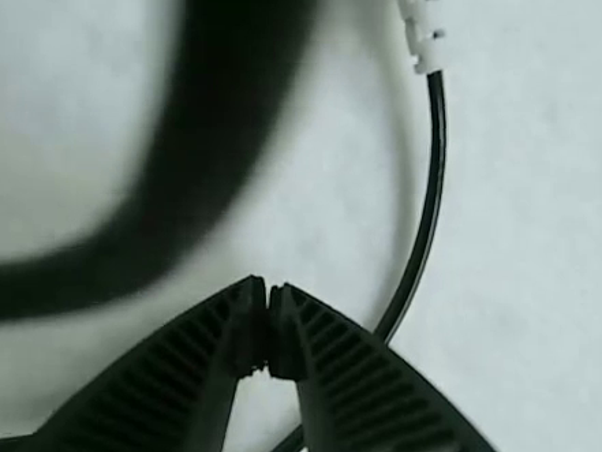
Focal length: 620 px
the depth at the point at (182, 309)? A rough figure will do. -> 135 millimeters
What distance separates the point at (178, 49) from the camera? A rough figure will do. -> 129 millimeters
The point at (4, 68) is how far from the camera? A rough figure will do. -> 123 millimeters
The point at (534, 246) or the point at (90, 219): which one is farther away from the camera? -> the point at (534, 246)
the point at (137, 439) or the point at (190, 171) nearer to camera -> the point at (137, 439)
